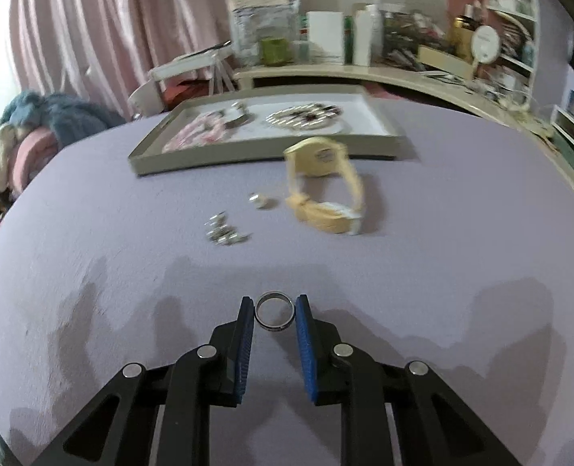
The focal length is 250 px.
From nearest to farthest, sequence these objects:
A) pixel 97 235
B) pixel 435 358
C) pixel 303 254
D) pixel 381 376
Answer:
pixel 381 376 < pixel 435 358 < pixel 303 254 < pixel 97 235

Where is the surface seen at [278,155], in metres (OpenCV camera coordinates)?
(-0.008, -0.076, 0.234)

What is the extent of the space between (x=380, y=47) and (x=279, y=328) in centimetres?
101.1

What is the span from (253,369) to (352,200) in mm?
144

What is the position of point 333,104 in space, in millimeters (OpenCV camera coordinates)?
(73, -198, 341)

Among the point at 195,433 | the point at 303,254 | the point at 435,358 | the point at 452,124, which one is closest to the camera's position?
the point at 195,433

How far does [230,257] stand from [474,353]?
6.86 inches

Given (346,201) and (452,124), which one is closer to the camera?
(346,201)

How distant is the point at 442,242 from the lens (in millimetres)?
161

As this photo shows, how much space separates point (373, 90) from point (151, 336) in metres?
0.78

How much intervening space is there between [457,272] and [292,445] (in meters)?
0.15

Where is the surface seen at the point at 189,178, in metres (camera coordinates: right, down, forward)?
(-0.099, -0.057, 0.237)

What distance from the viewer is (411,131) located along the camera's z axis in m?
0.28

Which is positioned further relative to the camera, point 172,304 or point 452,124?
point 452,124

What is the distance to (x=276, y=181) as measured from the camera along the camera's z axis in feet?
0.72

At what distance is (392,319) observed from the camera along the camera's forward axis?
0.13 m

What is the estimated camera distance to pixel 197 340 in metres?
0.13

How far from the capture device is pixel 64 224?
0.22 meters

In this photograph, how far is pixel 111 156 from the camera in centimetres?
31.7

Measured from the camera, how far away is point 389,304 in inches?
5.32

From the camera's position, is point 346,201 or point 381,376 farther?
point 346,201

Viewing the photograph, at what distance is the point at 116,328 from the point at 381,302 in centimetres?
17.5

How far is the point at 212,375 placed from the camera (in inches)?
2.63
